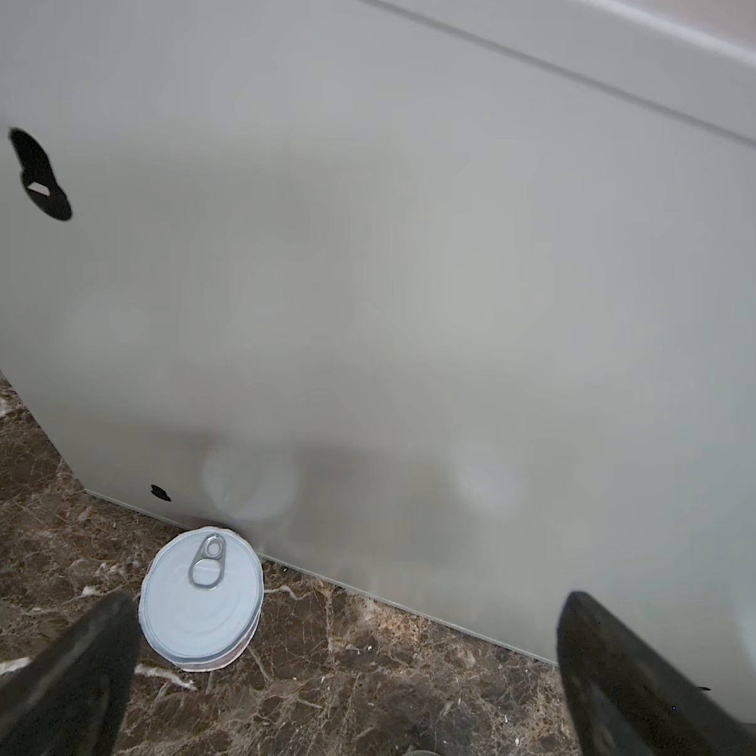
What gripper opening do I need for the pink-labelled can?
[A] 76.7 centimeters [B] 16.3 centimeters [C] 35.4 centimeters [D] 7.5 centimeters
D
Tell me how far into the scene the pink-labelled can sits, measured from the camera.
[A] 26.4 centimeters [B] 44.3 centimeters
A
